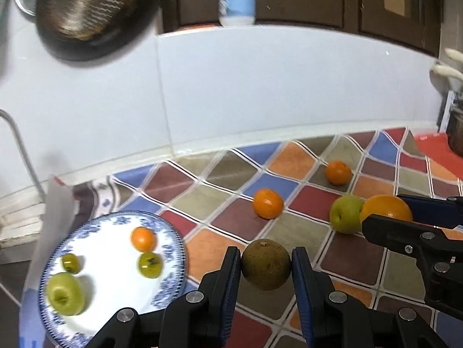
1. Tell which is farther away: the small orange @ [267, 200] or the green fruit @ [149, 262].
It would be the small orange.
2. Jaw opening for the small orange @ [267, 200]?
Best guess: 4.0 cm.
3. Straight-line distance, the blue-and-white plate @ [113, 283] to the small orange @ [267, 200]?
Straight line: 22.0 cm.
